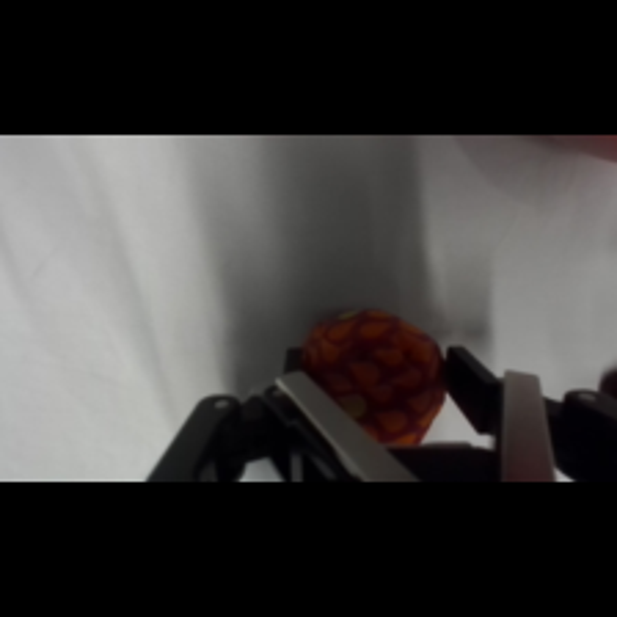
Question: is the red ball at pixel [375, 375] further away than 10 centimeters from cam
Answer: Yes.

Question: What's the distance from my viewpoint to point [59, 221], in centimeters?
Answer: About 16.2 centimeters from the camera.

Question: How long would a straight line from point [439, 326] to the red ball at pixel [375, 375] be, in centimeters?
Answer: Somewhere around 6.5 centimeters.

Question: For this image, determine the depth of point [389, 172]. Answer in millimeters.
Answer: I'd estimate 158 millimeters.

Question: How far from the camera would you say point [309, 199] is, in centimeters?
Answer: Depth: 16.1 centimeters.

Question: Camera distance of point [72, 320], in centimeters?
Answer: Around 17.4 centimeters.

